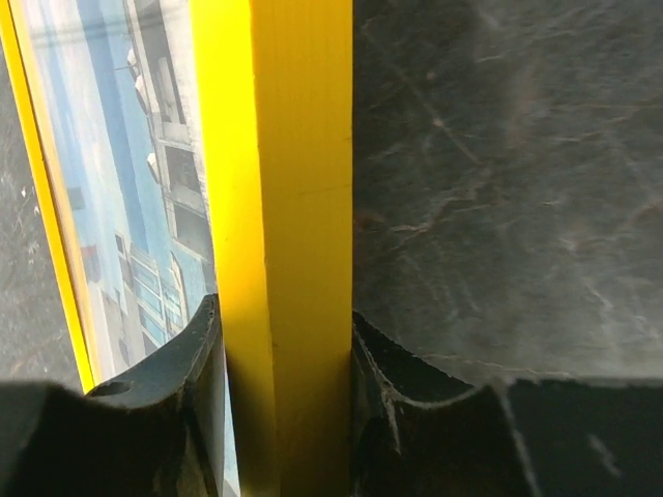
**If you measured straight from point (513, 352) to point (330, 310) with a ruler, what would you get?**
4.2in

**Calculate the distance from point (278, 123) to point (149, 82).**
6.6in

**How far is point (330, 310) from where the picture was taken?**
3.8in

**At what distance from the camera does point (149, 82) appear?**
8.4in

